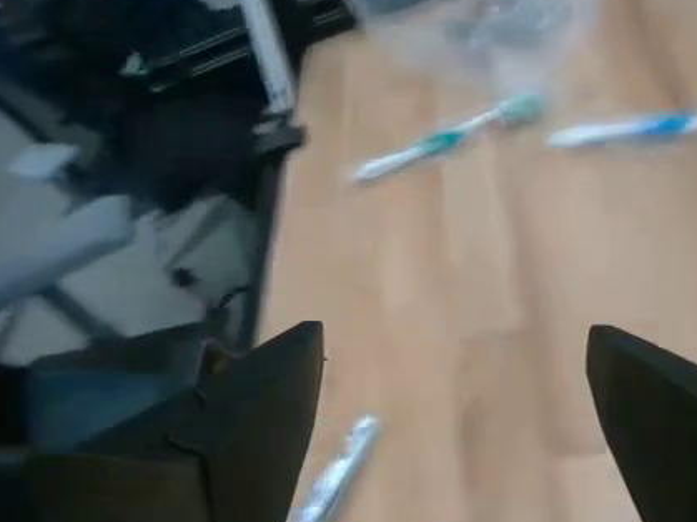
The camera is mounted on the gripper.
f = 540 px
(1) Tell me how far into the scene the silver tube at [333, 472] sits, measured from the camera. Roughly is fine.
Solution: Approx. 0.31 metres
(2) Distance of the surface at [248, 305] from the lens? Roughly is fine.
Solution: Approx. 0.43 metres
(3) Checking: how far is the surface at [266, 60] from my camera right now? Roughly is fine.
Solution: Approx. 0.57 metres
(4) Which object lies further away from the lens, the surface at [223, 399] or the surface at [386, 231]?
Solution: The surface at [386, 231]
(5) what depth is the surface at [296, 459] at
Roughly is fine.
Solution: Approx. 0.09 metres
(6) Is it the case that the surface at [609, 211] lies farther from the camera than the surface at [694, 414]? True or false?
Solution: True
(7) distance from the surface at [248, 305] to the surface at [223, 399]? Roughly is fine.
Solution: Approx. 0.36 metres
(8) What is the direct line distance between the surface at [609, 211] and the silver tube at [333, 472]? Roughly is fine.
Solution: Approx. 0.23 metres
